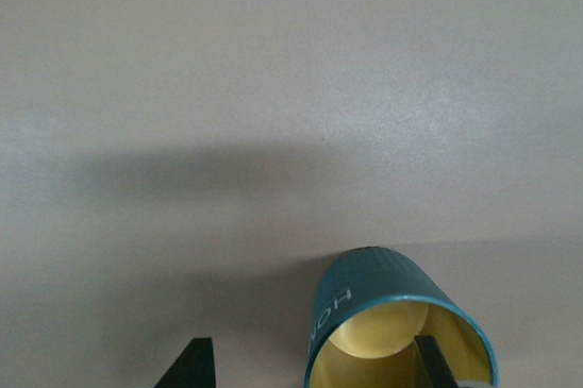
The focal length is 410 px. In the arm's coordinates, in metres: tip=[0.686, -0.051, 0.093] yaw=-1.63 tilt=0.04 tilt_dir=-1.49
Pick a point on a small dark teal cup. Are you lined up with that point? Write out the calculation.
Small dark teal cup: pixel (376, 300)
Going straight down, the gripper lands at: (315, 332)
Gap right in the image: about 0.025 m
Gap up in the image: about 0.015 m
Image right, in the arm's axes = (cos(yaw), sin(yaw)) = (cos(-1.63), sin(-1.63)) = (-0.059, -0.998)
Image up, in the arm's axes = (-sin(yaw), cos(yaw)) = (0.998, -0.059)
Move = gap right * image right + gap up * image up = 0.025 * (-0.059, -0.998) + 0.015 * (0.998, -0.059) = (0.013, -0.026) m
Goal = tip + move = (0.686, -0.051) + (0.013, -0.026) = (0.699, -0.077) m
Length of the move = sqrt(0.013^2 + (-0.026)^2) = 0.029 m
Lined up (within 0.02 m)? 0.029 >= 0.02, so no
